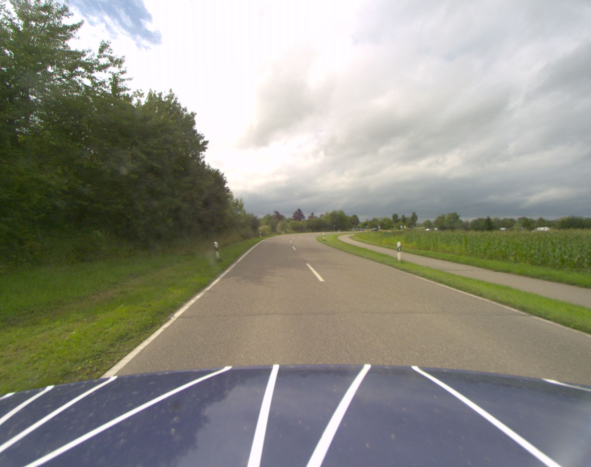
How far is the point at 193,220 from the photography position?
2025cm

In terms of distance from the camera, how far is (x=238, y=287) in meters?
7.67

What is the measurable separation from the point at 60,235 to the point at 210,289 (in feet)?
31.3

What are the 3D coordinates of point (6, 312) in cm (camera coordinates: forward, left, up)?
(468, 542, -147)

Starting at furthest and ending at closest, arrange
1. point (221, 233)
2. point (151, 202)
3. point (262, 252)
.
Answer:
point (221, 233)
point (262, 252)
point (151, 202)

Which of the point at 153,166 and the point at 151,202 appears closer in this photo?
the point at 153,166

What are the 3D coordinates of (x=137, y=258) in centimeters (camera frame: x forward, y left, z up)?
(1273, 782, -123)

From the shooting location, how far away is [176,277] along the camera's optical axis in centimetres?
946

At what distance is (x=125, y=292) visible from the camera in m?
7.08

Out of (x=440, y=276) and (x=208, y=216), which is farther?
(x=208, y=216)

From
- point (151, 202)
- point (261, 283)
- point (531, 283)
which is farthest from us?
point (151, 202)

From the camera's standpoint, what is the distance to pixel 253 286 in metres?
7.82

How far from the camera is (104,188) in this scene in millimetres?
12488

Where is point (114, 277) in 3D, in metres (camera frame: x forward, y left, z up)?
(8.37, 5.93, -1.43)

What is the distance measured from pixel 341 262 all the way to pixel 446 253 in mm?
10584

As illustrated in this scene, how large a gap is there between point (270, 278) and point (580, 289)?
1036 cm

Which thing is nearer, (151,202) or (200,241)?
(151,202)

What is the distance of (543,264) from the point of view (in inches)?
578

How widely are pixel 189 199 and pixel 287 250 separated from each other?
26.5ft

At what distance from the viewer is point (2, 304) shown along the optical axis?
5.24 m

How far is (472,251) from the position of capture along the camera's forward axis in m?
18.6

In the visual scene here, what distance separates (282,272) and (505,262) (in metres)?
13.7

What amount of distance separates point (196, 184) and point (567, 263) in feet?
65.6
